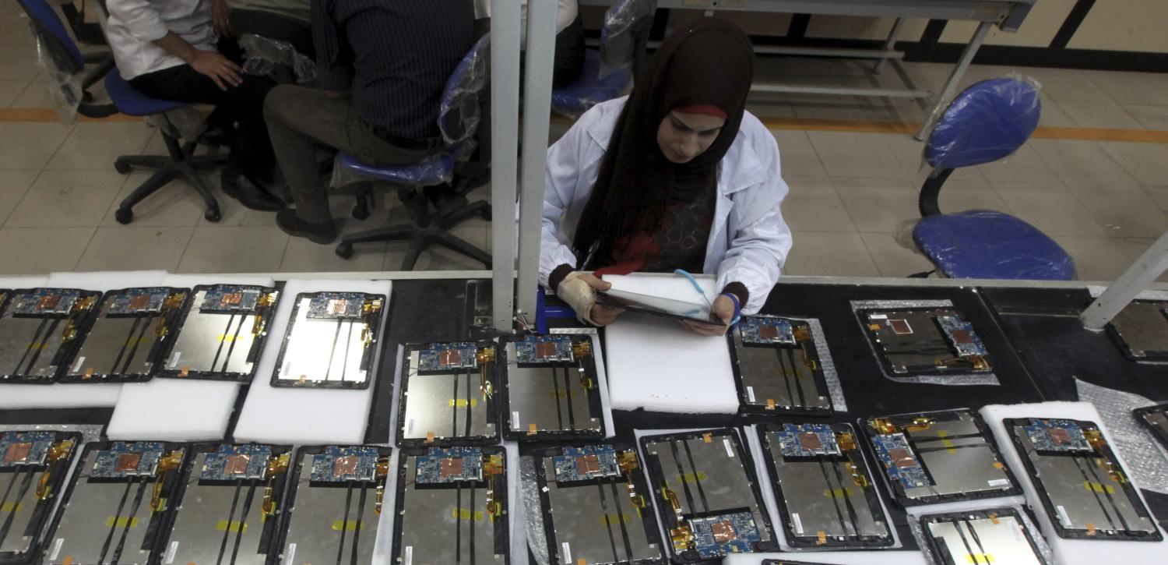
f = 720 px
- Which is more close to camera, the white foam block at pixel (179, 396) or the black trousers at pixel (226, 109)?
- The white foam block, I think.
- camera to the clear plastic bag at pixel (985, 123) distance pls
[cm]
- It's about 203.2 cm away.
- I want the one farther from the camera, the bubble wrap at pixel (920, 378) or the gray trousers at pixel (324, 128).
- I'd go with the gray trousers.
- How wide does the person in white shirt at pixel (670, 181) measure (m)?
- Best guess: 0.523 m.
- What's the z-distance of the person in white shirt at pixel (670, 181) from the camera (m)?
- It's 1.484 m away.
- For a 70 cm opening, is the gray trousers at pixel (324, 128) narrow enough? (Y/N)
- Y
